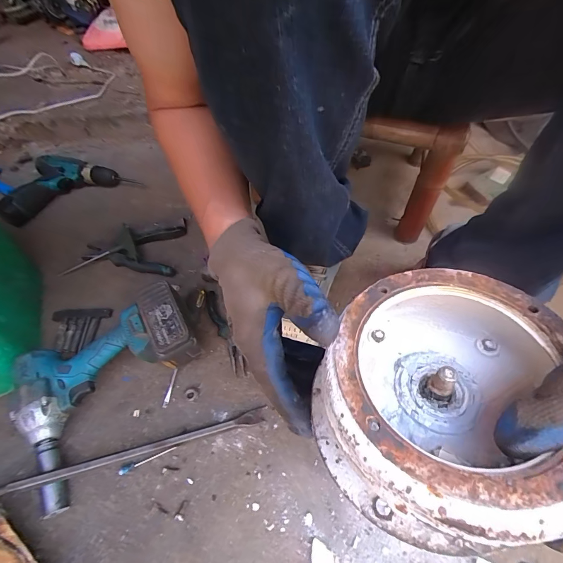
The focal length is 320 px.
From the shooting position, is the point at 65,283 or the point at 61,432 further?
the point at 65,283

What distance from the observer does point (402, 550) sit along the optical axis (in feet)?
1.124

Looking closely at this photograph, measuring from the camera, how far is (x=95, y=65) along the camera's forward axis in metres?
1.038

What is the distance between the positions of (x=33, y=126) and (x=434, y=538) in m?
1.102

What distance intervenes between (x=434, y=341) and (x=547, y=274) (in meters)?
0.134

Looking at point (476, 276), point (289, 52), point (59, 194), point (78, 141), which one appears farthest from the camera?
point (78, 141)

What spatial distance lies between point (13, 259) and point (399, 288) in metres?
0.611

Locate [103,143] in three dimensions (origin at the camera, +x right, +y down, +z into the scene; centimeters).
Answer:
(-46.7, -36.0, 85.5)

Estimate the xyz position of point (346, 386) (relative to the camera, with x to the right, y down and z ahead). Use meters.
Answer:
(0.036, 0.059, 0.176)

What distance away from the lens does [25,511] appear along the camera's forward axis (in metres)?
0.375

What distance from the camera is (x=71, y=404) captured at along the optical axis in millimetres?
421

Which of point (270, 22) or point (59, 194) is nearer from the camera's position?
point (270, 22)

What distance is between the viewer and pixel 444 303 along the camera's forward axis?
0.833 feet

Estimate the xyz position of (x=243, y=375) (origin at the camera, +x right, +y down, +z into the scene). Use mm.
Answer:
(-55, 139, 467)

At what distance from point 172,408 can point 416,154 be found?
0.723m

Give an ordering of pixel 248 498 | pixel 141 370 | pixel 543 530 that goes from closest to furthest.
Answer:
1. pixel 543 530
2. pixel 248 498
3. pixel 141 370

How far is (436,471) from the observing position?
0.479 feet

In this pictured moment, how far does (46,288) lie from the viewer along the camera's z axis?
60.8cm

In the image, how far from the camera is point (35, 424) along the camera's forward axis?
39.5cm

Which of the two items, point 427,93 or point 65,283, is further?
point 65,283

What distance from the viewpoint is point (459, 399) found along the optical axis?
0.205 meters

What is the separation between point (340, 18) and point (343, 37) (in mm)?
11

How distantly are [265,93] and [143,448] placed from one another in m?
0.407
